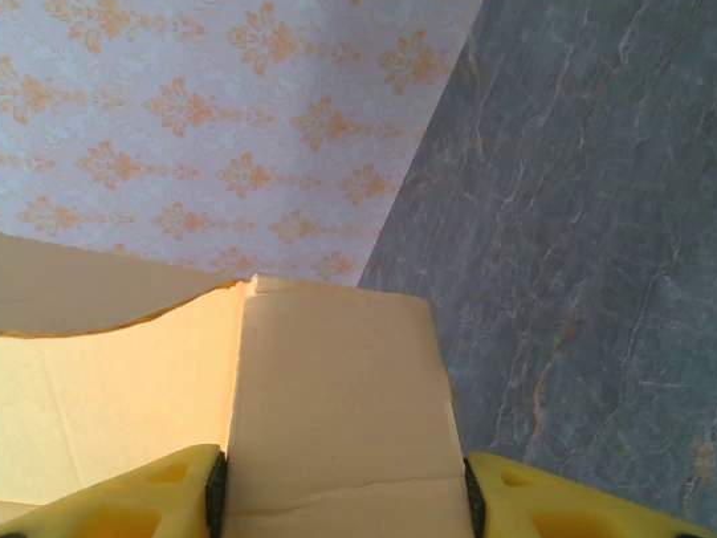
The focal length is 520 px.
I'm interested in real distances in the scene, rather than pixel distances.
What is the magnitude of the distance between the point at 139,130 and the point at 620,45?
37.1cm

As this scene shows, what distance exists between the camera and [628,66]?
0.28 meters

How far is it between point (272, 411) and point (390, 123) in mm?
436

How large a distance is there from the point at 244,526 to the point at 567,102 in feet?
1.02

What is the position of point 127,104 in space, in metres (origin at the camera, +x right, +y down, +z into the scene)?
(-0.191, -0.137, 0.427)

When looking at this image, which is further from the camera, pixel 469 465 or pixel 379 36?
pixel 379 36

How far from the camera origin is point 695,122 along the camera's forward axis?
0.24 meters

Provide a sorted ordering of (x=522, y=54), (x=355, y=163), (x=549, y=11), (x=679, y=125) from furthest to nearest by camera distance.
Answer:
1. (x=355, y=163)
2. (x=522, y=54)
3. (x=549, y=11)
4. (x=679, y=125)

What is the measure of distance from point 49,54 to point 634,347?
0.44 meters

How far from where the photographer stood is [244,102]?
44.7 centimetres

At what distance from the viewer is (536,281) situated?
342mm

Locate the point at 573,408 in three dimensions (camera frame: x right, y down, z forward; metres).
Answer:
(0.128, 0.084, 0.308)

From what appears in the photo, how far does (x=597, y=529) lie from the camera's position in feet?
0.23

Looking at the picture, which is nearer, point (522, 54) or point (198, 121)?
point (522, 54)

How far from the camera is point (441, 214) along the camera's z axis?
1.515 ft

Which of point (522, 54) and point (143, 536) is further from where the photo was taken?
point (522, 54)

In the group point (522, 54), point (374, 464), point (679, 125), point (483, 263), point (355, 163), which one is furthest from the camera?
point (355, 163)

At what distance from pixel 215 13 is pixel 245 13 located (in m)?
0.02

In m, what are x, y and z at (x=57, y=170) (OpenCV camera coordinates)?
(-0.274, -0.090, 0.465)

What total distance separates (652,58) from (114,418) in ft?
0.94

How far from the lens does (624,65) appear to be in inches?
10.89

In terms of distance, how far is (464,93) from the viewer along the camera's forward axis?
42.8cm

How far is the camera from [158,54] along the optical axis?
15.72 inches
